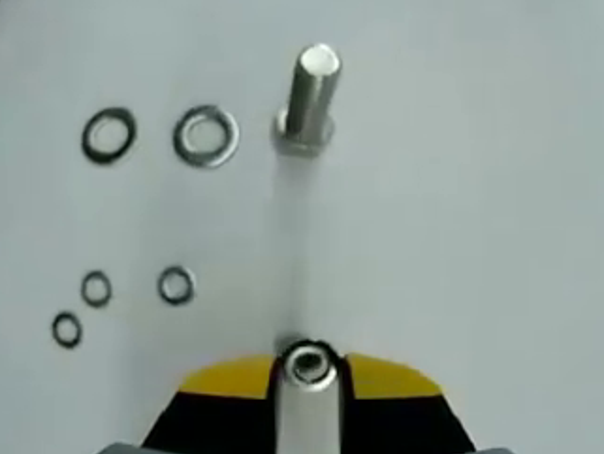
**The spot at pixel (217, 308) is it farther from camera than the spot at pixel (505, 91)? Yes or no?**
no

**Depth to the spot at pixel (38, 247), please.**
18.0 cm

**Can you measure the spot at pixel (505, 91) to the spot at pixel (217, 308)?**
22.6 cm

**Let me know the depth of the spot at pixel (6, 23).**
20.7 cm

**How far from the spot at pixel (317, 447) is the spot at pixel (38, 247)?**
17.6 cm

